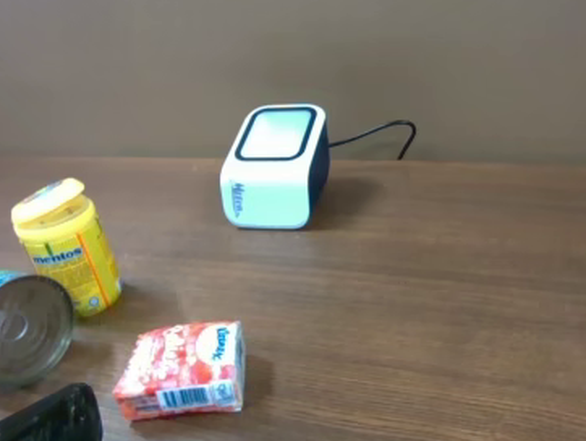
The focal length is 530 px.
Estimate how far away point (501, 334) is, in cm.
35.8
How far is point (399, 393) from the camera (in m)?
0.322
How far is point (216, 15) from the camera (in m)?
0.623
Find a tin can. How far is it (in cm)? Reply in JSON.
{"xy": [7, 315], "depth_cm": 33.7}
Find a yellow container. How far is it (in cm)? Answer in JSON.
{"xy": [57, 226], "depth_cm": 38.1}
